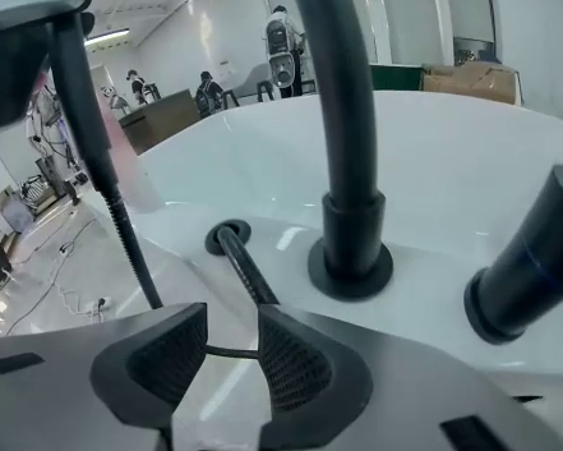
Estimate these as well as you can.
The camera sees the point at (257, 49) at a depth of 2.66m.
From the lens, the point at (199, 45) is about 2.81m away.
distance from the point at (241, 67) to the point at (56, 277) is roughly 4.20m
Of the point at (176, 79) and the point at (72, 320), the shallower in depth is the point at (72, 320).
The distance between the camera and the point at (252, 168) comes out to 0.89m.
The depth of the point at (56, 277) is 0.87m.
Judging by eye, the point at (241, 67) is 2.96m from the camera.
In the real scene, the point at (72, 320) and the point at (257, 49) are separated by 4.27m, point to point.
